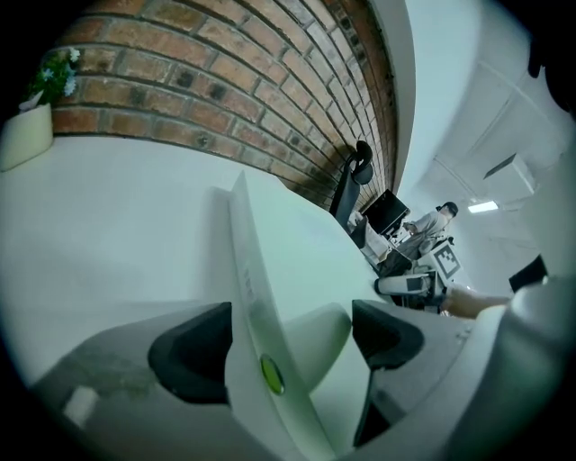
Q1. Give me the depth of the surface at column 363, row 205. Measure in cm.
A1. approx. 163.3 cm

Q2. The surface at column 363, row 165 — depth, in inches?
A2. approx. 19.0 in

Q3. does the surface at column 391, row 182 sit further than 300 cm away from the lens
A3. no

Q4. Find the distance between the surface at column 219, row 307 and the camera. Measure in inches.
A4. approx. 2.5 in

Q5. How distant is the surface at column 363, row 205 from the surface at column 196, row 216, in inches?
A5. approx. 72.5 in

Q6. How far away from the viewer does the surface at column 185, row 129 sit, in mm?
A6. approx. 218 mm

